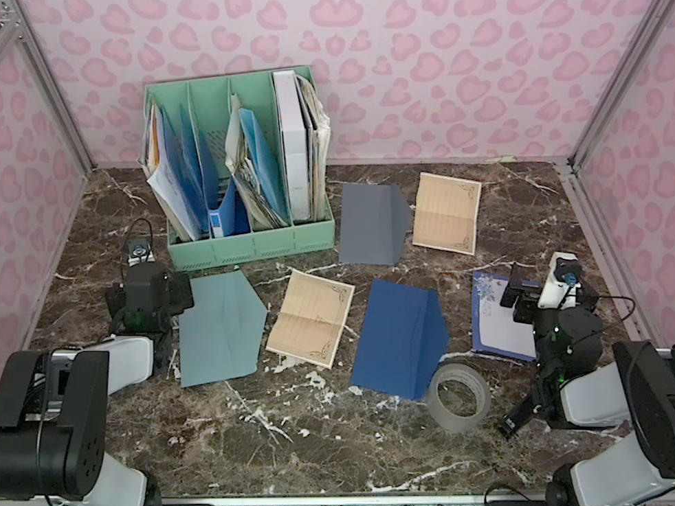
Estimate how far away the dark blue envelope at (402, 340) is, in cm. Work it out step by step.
Physical span ≈ 15.5 cm
Endpoints: (360, 332), (445, 349)
Apparent span = √((445 - 360)² + (349 - 332)²) = 87 px
Focal length ≈ 510 px
Depth = focal length × physical span / apparent span = 510 × 15.5 / 87 = 90.9 cm
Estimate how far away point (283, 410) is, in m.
0.867
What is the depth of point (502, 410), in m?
0.865
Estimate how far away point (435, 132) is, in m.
1.215
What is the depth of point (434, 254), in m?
1.073
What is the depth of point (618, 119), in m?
1.134
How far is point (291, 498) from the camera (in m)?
0.796
